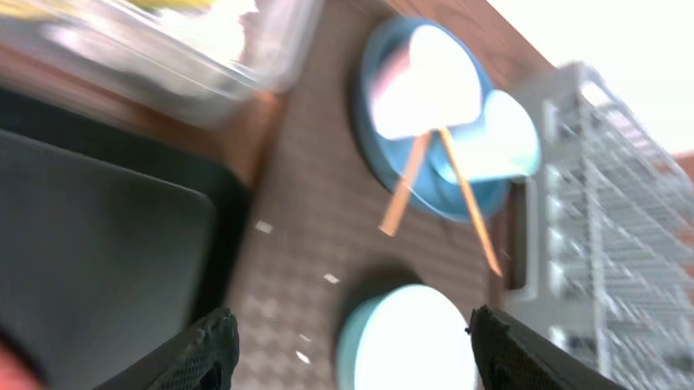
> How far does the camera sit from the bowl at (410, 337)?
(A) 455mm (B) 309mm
B
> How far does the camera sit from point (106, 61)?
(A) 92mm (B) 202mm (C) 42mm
B
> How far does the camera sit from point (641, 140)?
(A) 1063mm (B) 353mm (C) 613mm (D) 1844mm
C
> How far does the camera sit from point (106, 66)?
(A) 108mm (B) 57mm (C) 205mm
C
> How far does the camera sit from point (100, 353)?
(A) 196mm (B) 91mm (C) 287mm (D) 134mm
A
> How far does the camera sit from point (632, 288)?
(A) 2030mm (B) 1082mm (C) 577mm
C
